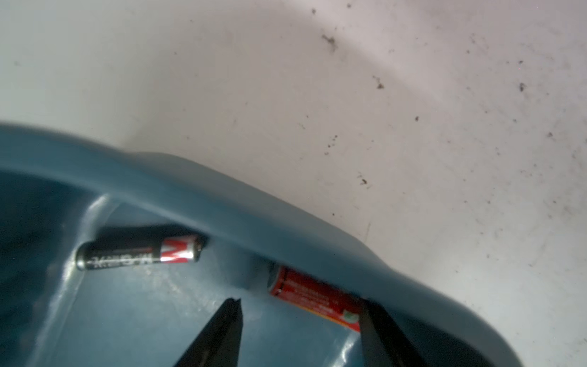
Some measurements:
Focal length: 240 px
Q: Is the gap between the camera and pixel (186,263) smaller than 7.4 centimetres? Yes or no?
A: No.
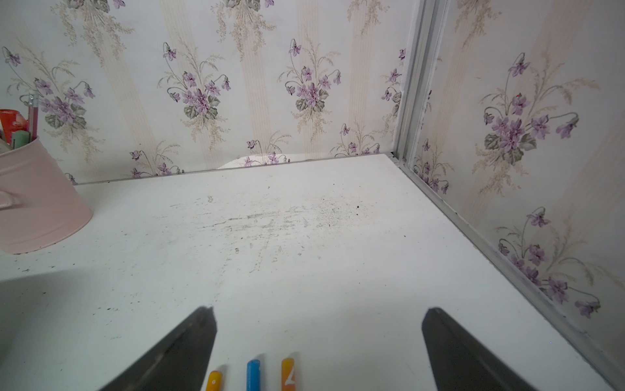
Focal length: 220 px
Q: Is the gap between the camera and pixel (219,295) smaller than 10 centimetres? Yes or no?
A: No.
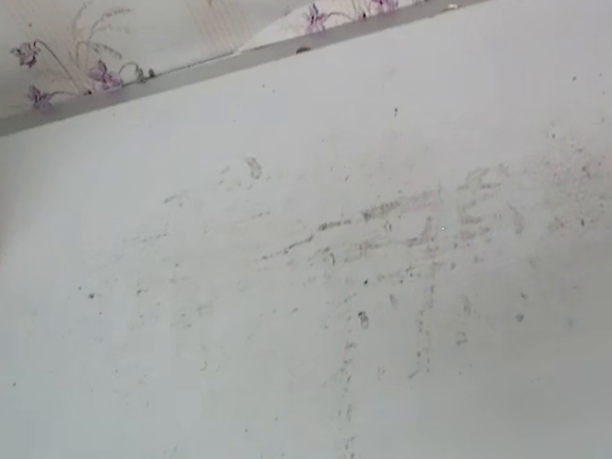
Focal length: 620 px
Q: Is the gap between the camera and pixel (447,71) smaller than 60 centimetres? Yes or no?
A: Yes.
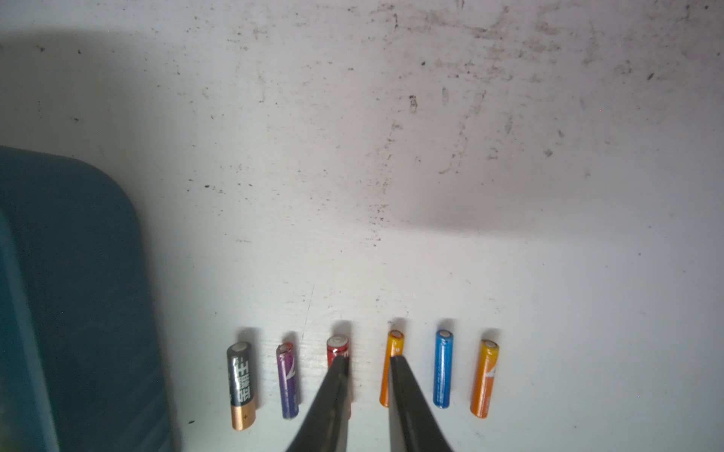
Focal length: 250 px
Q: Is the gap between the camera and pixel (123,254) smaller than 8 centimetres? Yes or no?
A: No.
